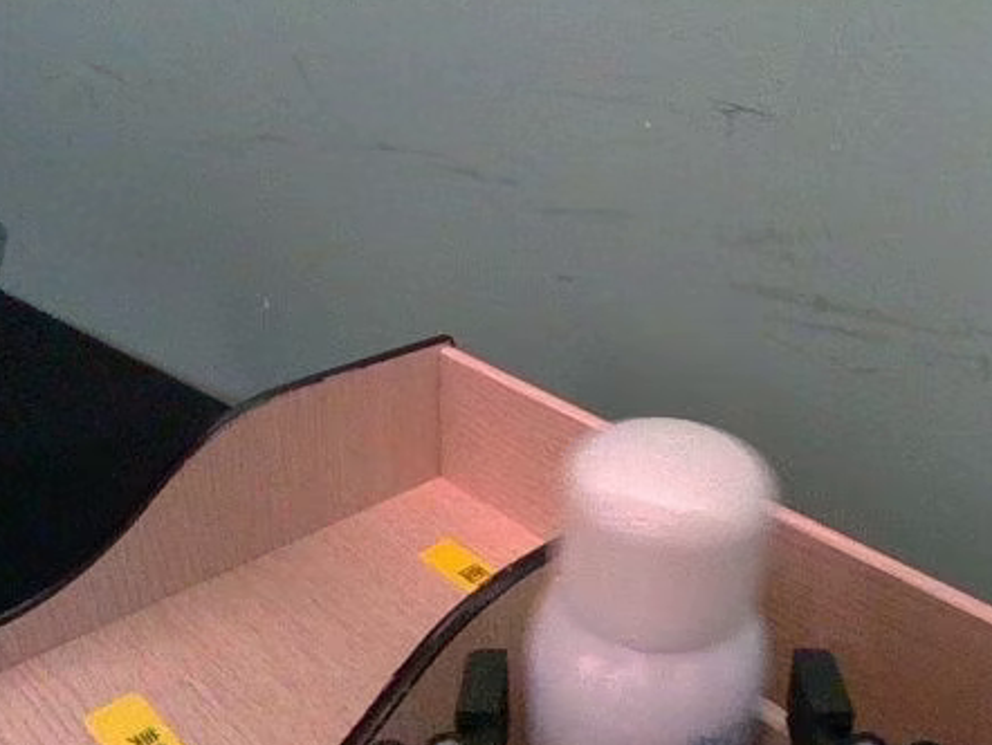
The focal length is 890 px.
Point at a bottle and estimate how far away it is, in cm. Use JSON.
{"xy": [647, 647], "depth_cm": 14.3}
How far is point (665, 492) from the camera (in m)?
0.135
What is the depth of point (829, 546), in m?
0.226
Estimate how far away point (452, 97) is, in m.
0.369
